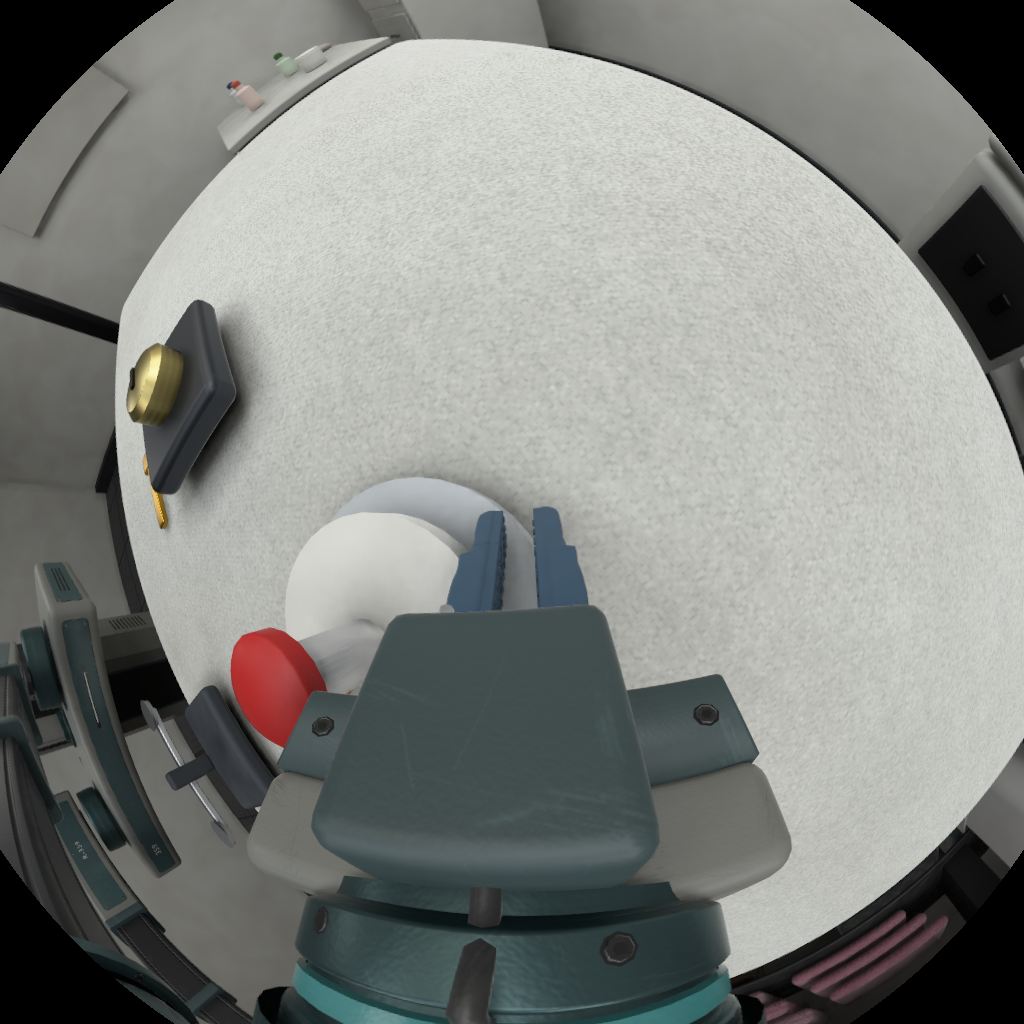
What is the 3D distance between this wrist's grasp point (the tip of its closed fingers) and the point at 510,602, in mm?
38

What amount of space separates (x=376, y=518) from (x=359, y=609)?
0.041 metres

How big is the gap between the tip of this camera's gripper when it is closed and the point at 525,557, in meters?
0.019

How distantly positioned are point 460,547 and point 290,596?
0.097 meters

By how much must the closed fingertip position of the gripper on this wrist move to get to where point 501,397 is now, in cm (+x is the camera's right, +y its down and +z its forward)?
(-1.0, -7.3, 4.0)

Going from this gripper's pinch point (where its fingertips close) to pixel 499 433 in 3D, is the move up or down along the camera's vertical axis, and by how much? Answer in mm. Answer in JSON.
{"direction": "up", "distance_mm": 51}

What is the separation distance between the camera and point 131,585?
1699 mm

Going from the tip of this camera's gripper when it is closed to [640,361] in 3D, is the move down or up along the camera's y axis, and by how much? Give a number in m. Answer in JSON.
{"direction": "up", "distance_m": 0.093}

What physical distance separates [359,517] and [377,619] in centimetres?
4.6

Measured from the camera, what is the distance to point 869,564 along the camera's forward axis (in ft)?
0.508

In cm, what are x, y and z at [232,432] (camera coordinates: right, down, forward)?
(-25.4, -7.2, 26.3)

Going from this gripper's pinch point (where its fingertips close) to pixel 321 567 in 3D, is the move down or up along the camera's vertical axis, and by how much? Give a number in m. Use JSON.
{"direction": "down", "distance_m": 0.020}

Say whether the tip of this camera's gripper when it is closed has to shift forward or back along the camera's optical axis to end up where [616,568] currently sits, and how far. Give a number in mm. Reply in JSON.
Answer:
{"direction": "forward", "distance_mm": 24}

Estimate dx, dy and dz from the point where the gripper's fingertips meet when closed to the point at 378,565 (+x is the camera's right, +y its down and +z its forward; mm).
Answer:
(-60, 16, -21)

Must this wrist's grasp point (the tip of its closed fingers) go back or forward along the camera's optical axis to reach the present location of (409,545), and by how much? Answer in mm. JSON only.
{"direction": "back", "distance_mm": 20}

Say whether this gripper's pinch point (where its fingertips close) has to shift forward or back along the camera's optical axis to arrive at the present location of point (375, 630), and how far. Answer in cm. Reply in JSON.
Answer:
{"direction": "back", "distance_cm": 2.5}

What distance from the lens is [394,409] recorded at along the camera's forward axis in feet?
0.735

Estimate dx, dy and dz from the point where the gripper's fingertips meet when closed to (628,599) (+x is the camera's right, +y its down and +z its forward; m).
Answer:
(0.060, 0.041, 0.022)

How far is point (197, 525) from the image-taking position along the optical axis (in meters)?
0.274

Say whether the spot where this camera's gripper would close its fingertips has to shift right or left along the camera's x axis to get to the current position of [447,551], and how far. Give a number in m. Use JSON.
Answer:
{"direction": "left", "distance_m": 0.029}
